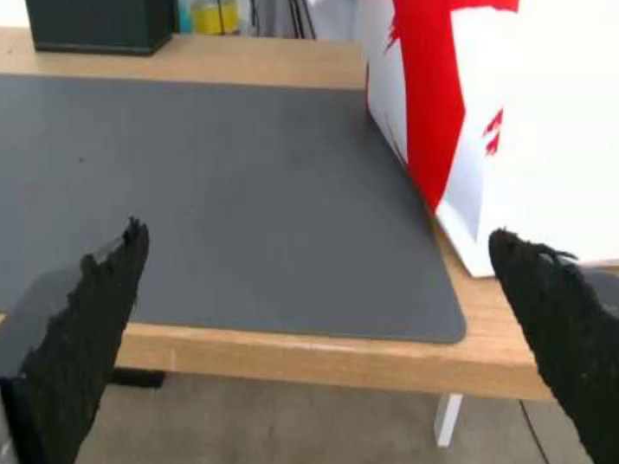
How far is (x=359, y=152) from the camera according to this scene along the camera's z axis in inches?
18.40

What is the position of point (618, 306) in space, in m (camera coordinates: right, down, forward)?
(0.065, 0.012, 0.091)

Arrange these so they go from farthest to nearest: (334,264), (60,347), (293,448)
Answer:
(293,448), (334,264), (60,347)

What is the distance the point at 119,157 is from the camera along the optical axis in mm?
432

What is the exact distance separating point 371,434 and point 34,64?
3.360 feet

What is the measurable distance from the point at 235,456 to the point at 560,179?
1.01 m

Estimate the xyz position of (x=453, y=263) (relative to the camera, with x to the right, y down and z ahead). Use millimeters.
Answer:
(112, 19, 336)

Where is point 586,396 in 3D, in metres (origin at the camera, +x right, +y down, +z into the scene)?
(0.061, 0.027, 0.095)

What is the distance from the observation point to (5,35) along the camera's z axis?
758 mm

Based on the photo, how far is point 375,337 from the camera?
28.1 centimetres

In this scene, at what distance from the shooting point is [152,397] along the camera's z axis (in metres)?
1.22

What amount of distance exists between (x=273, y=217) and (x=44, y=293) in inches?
11.22

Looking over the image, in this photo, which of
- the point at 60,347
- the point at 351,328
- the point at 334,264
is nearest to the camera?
the point at 60,347

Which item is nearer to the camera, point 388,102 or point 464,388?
point 464,388

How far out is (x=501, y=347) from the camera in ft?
0.93

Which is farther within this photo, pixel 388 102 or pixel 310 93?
pixel 310 93

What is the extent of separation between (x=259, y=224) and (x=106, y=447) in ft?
3.27

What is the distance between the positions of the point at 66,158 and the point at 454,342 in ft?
1.28

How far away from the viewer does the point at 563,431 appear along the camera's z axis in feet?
4.05

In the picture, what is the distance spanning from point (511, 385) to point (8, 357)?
0.29m

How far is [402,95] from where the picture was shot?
345 millimetres

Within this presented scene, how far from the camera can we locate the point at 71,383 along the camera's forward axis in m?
0.08

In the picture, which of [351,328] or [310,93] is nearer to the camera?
[351,328]
